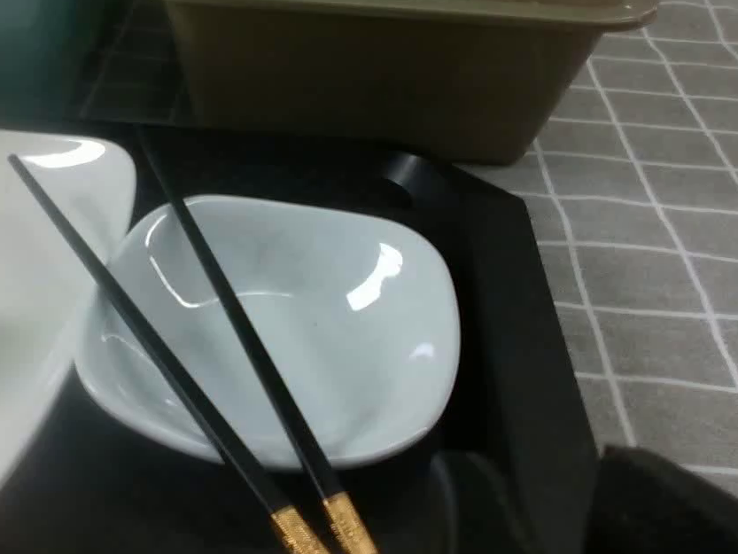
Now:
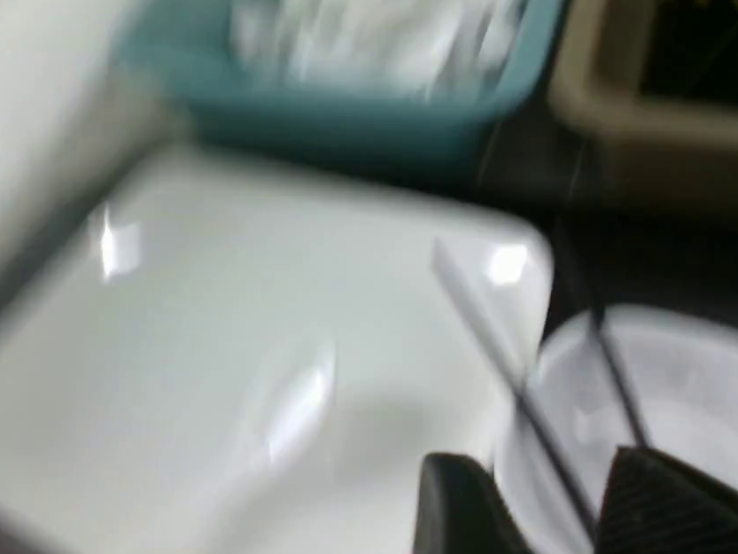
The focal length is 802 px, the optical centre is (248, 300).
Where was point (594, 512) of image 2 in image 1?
[190, 369]
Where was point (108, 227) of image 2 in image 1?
out of view
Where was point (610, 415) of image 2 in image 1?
[205, 281]
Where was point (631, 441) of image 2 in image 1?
[227, 305]
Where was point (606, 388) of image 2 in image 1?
[199, 256]
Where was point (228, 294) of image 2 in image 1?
out of view
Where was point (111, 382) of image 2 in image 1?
out of view
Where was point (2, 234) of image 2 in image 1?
out of view
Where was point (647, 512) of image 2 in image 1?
on the gripper
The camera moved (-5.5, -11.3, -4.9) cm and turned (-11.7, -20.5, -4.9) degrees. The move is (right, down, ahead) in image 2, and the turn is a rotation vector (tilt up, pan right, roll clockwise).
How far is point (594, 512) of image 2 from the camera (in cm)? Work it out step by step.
Match in image 1: (190, 369)
Lens distortion: small
With the camera's turn undone = (190, 369) rotated by (11.7, 20.5, 4.9) degrees = (486, 210)
Shift in y = 210 - 512 = -302 px
Pixels from centre = 210 - 300 = -90 px
Depth = (focal length * move down - pixels from centre * move ahead) / shift = (802 * (-11.3) - (-90) * (-4.9)) / (-302) = (-9062.6 - 441) / (-302) = -9503.6 / (-302) = 31.5 cm
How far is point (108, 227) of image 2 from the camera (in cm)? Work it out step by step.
Match in image 1: out of view, so can't triangulate
Depth by eye: about 46.3 cm
